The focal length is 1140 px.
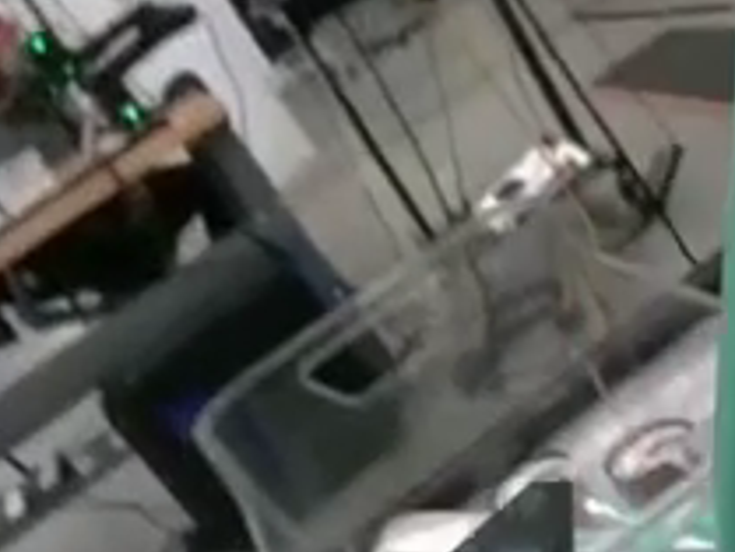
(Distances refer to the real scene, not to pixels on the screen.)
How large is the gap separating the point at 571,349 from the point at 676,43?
146.37 inches

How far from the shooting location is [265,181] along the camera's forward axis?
2.744 meters

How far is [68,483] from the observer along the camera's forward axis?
2.929m

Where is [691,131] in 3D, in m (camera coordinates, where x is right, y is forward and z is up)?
(0.933, 3.190, 0.415)

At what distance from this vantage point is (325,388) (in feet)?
1.614

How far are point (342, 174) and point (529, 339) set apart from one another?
11.323 ft

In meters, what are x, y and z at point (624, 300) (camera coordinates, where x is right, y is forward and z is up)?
(0.125, 0.541, -0.012)

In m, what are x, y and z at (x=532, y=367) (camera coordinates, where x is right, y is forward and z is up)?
(0.079, 0.529, -0.043)

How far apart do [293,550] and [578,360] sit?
157mm

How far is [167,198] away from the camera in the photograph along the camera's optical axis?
2723mm

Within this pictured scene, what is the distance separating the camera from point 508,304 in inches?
20.47

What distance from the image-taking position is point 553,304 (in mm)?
528

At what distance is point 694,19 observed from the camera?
414.7 centimetres

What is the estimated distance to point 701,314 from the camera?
530 millimetres

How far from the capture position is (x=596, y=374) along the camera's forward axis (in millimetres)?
524
